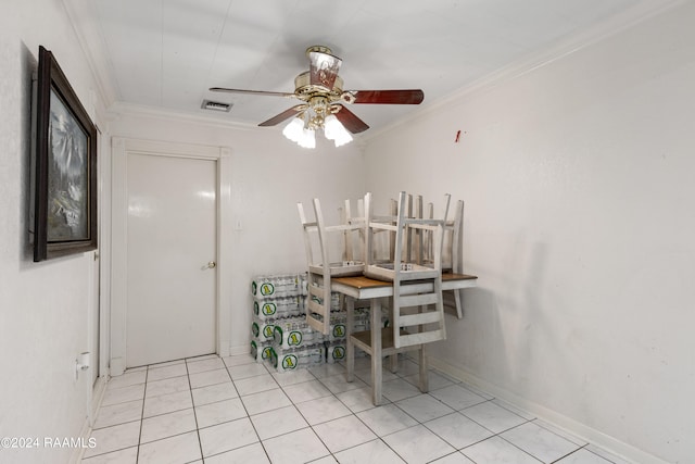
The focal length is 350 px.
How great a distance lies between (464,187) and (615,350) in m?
1.55

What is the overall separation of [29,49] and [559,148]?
2.72 metres

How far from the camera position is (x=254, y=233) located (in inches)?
149

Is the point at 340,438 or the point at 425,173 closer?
the point at 340,438

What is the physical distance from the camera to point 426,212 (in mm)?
3387

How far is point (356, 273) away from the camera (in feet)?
8.97

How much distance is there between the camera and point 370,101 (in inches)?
88.5

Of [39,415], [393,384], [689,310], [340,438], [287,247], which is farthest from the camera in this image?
[287,247]

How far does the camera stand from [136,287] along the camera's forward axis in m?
3.37

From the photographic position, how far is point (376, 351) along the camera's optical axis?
255cm

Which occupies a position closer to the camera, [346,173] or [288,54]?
[288,54]

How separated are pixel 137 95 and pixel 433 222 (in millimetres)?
2706

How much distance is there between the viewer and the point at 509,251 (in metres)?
2.61

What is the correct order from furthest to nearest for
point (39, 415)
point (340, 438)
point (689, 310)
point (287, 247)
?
point (287, 247), point (340, 438), point (689, 310), point (39, 415)

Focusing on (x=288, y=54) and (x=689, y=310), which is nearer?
(x=689, y=310)

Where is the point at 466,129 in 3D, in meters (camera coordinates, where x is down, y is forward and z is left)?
(-0.86, 2.98, -1.00)

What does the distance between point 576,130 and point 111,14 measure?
2.78m

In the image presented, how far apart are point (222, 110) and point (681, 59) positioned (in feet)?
10.9

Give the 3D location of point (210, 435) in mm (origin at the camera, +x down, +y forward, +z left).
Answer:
(1265, 2197, 856)

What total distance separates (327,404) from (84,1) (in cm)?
284

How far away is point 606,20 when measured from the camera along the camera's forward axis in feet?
6.53

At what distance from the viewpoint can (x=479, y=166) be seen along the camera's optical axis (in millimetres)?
2869

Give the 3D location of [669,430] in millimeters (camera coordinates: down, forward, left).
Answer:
(1000, 1775, -1621)
